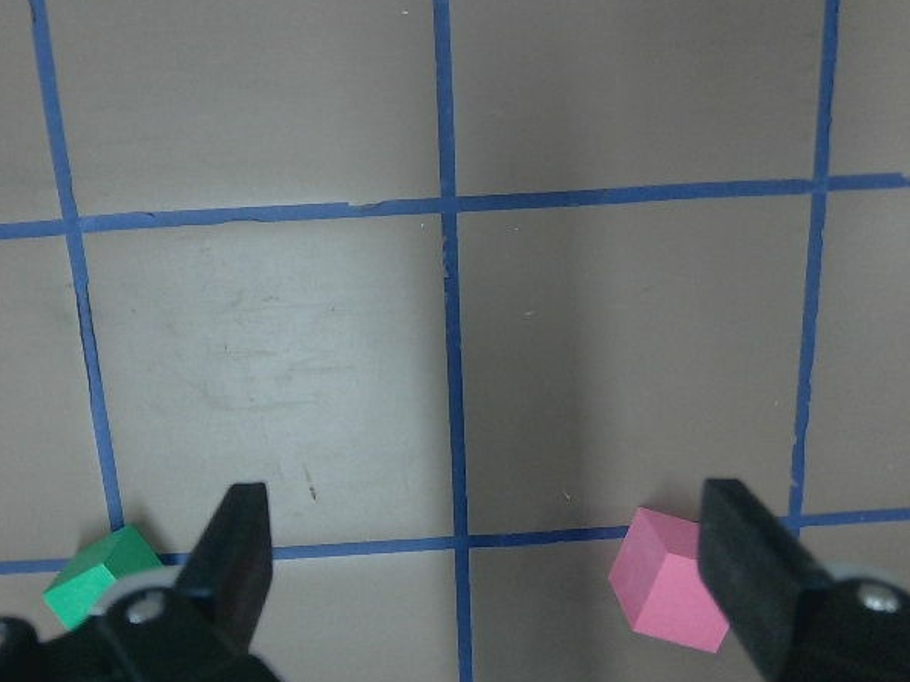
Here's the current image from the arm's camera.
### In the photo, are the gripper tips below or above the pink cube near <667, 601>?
above

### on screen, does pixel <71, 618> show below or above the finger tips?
below

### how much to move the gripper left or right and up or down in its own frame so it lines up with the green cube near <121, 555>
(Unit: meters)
0.224 to the left, 0.180 down

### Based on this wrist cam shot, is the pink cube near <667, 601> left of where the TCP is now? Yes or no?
no

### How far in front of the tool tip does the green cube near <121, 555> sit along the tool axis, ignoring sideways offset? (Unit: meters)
0.280

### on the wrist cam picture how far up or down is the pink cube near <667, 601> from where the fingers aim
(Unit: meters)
0.199 down

